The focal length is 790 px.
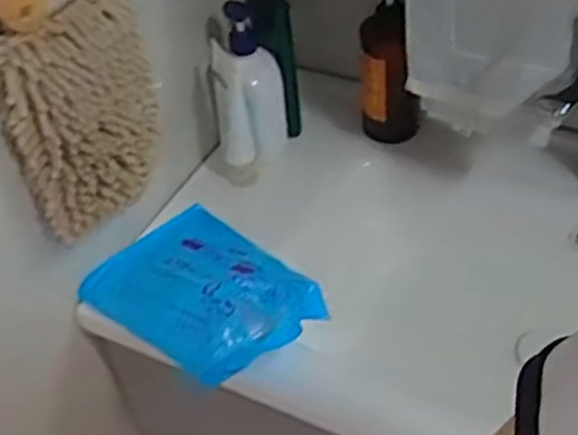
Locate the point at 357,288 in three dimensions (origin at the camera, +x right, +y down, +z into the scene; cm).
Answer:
(9.3, 9.6, 106.3)

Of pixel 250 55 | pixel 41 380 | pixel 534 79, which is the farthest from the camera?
pixel 41 380

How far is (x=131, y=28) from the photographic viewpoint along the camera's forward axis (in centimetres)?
72.5

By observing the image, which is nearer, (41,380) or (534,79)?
(534,79)

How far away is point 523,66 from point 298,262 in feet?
1.335

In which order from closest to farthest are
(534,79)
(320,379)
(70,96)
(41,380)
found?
(70,96), (320,379), (534,79), (41,380)

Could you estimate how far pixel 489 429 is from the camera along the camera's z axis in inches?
27.98

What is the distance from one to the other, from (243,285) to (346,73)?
443 mm

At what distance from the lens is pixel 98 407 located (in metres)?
1.274

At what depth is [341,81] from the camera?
3.639ft

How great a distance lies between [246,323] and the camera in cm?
74.9

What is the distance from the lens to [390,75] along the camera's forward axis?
3.154 feet

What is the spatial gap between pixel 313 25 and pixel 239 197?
0.238 meters

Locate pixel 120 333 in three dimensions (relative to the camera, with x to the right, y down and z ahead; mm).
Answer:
(-175, 121, 821)

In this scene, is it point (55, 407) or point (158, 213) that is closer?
point (158, 213)

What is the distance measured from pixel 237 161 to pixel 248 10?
0.609 ft

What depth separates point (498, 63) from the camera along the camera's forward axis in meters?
0.804

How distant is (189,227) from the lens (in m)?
0.893

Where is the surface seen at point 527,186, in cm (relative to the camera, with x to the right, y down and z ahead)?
(29.6, -3.9, 97.5)

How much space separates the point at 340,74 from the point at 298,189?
8.01 inches

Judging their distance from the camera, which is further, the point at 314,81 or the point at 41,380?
the point at 41,380

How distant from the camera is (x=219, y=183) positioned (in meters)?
1.005

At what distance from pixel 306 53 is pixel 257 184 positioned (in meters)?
0.200
